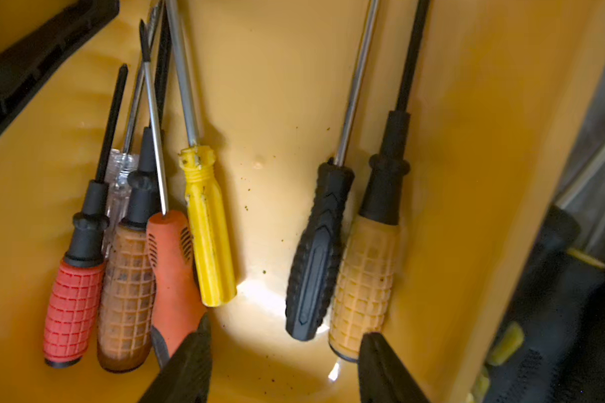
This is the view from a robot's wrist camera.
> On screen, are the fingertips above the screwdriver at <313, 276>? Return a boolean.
False
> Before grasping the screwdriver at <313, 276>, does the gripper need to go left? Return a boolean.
False
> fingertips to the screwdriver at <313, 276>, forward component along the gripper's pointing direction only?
Roughly 43 mm
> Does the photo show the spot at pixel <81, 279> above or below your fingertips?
Above
